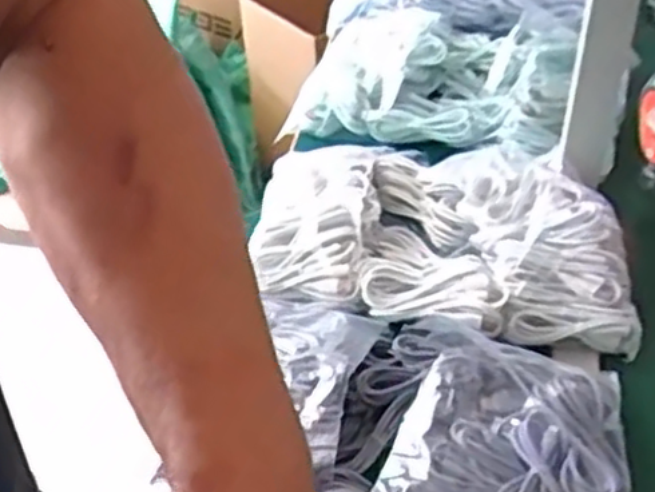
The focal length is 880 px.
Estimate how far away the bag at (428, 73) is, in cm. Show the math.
Edges: (304, 82), (568, 98)
Actual size ≈ 32.0 cm
Size in pixels = √((568 − 304)² + (98 − 82)²) = 264 px
Depth = focal length × actual size / size in pixels = 880 × 32.0 / 264 = 106.7 cm
